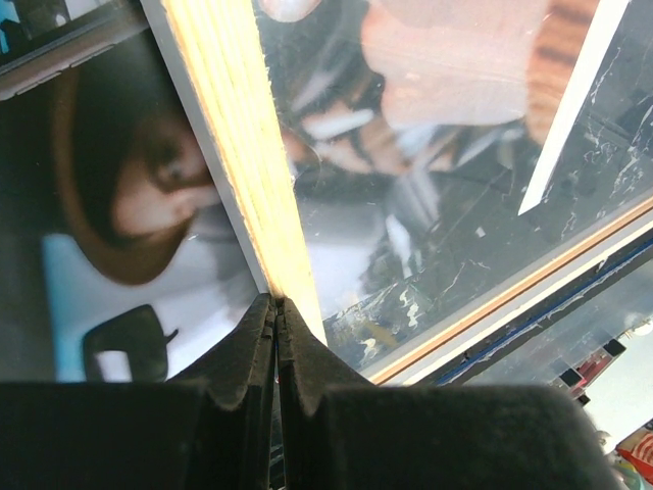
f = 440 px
Q1. Answer this for the image: the spot at (227, 22) closer to the camera than the spot at (23, 340)? Yes or no?
A1. yes

Q2. What's the depth of the spot at (65, 337) in this frame, in cm?
A2. 13.0

Q3. distance from camera to the spot at (513, 123), in cm?
A3. 18.9

Q4. Report the depth value at the spot at (184, 257). I need it in cm.
A4. 13.7

Q5. Judging by depth only, is the spot at (3, 29) nearer to the viewer than the spot at (208, 316)? Yes or no?
A5. yes

Q6. Distance from the spot at (208, 316) to the spot at (23, 340), in cm?
A6. 6.2

Q7. The spot at (65, 337) is how far from the spot at (513, 123), in cm?
A7. 18.6

